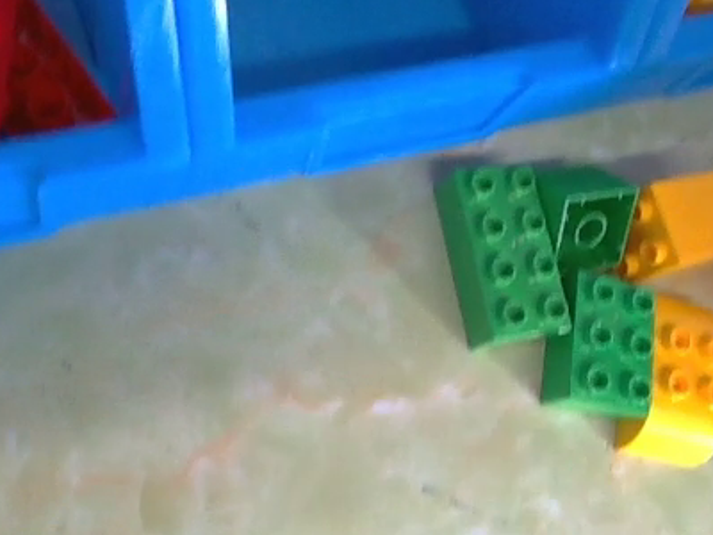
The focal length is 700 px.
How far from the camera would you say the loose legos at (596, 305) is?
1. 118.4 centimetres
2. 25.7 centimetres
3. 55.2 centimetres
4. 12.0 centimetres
2.
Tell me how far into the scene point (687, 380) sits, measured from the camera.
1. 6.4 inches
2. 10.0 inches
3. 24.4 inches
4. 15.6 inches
2.
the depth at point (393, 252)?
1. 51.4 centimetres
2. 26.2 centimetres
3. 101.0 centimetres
2.
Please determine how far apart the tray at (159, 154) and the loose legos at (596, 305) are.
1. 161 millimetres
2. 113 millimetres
1.
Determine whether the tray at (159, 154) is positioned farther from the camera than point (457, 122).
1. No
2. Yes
1.
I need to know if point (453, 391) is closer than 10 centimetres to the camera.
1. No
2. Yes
1.
